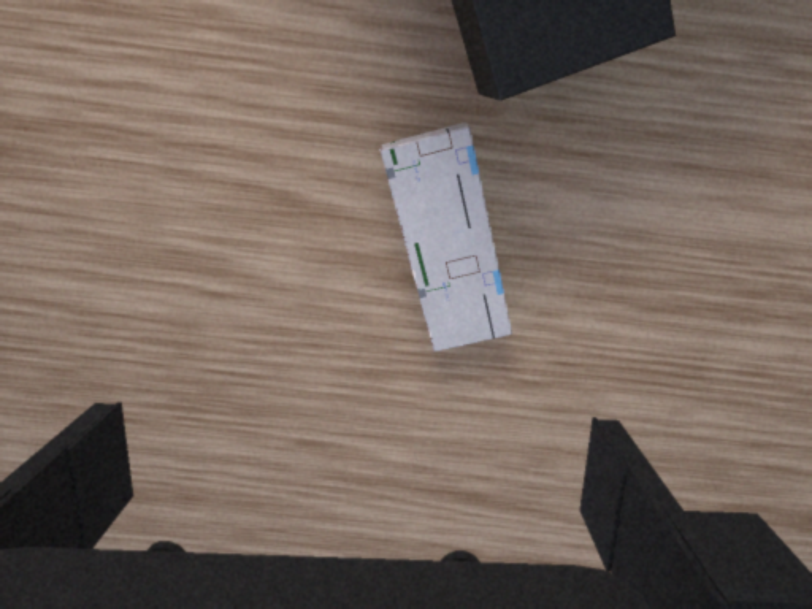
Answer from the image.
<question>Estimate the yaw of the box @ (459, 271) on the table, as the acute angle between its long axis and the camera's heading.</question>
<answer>approx. 16°</answer>
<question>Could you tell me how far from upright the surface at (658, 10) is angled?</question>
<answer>approx. 90°</answer>
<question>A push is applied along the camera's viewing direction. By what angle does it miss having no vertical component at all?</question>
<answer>approx. 68°</answer>
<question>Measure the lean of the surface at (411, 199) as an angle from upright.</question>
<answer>approx. 90°</answer>
